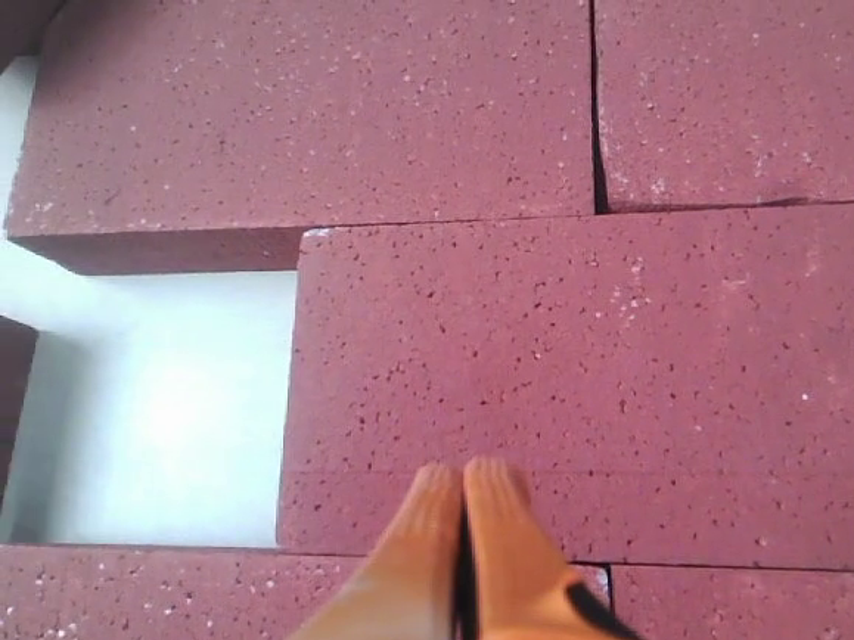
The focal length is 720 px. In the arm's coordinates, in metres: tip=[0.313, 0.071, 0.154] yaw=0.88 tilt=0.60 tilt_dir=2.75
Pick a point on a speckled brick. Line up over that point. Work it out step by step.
Speckled brick: pixel (713, 384)
Going straight down, the gripper lands at: (534, 500)
Gap right in the picture: about 0.058 m
Gap up in the picture: about 0.038 m
Picture right, in the arm's axes = (cos(yaw), sin(yaw)) = (cos(0.88), sin(0.88)) = (0.637, 0.771)
Picture up, in the arm's axes = (-sin(yaw), cos(yaw)) = (-0.771, 0.637)
Move = gap right * picture right + gap up * picture up = 0.058 * (0.637, 0.771) + 0.038 * (-0.771, 0.637) = (0.008, 0.069) m
Target = tip + move = (0.313, 0.071) + (0.008, 0.069) = (0.321, 0.140) m
Distance to move = sqrt(0.008^2 + 0.069^2) = 0.069 m
Already lined up (within 0.02 m)? 0.069 >= 0.02, so no
